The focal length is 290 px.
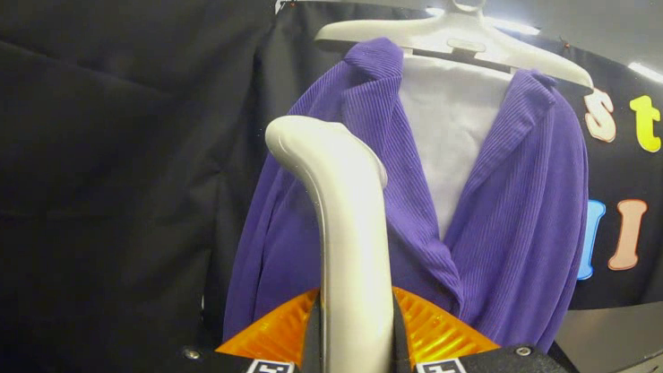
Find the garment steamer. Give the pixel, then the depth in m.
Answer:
(348, 231), 0.123 m

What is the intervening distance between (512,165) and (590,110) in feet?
2.883

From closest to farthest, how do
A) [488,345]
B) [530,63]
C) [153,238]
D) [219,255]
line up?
1. [488,345]
2. [530,63]
3. [153,238]
4. [219,255]

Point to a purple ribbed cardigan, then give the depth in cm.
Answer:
(518, 222), 22.2 cm

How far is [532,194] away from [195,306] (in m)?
0.889

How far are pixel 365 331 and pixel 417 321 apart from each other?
0.069 feet

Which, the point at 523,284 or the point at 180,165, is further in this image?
the point at 180,165

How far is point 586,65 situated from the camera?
27.33 inches

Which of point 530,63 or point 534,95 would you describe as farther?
point 530,63

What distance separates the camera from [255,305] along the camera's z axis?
25.9cm

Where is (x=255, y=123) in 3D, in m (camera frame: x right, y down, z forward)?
(-0.244, -0.225, 0.893)

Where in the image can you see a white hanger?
(455, 39)

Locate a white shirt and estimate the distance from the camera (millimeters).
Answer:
(451,133), 260 millimeters

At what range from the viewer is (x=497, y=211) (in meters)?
0.225

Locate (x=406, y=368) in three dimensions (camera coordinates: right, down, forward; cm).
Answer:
(2.0, 6.4, 7.0)

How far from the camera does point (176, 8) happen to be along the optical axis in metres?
0.559

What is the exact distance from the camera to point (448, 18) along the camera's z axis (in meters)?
0.290

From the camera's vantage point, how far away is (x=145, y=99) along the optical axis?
568 mm

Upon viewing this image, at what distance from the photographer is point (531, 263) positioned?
0.724ft

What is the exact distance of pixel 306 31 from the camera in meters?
0.948

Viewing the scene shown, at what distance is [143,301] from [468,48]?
36.28 inches
